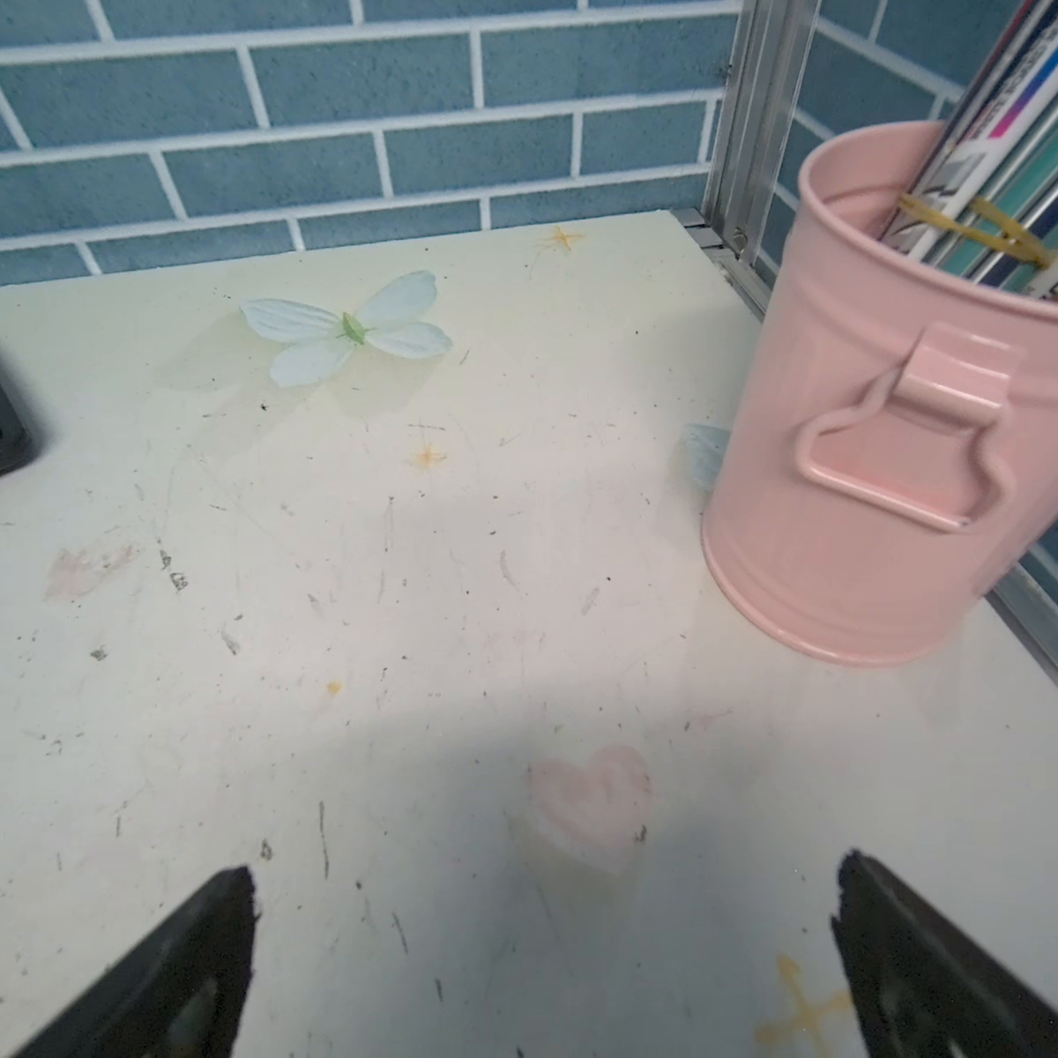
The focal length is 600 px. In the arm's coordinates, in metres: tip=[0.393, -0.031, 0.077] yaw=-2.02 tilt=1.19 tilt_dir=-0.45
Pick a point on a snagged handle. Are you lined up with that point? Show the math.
Snagged handle: pixel (954, 376)
Where the gripper would land, going straight down: (535, 967)
Gap right in the picture ≈ 0.090 m
Gap up in the picture ≈ 0.085 m
Picture right, in the arm's axes = (cos(yaw), sin(yaw)) = (cos(-2.02), sin(-2.02)) = (-0.434, -0.901)
Picture up, in the arm's axes = (-sin(yaw), cos(yaw)) = (0.901, -0.434)
Move = gap right * picture right + gap up * picture up = 0.090 * (-0.434, -0.901) + 0.085 * (0.901, -0.434) = (0.038, -0.118) m
New position = tip + move = (0.393, -0.031) + (0.038, -0.118) = (0.431, -0.149) m
Distance to move = sqrt(0.038^2 + (-0.118)^2) = 0.124 m
Lined up (within 0.02 m)? 0.124 >= 0.02, so no
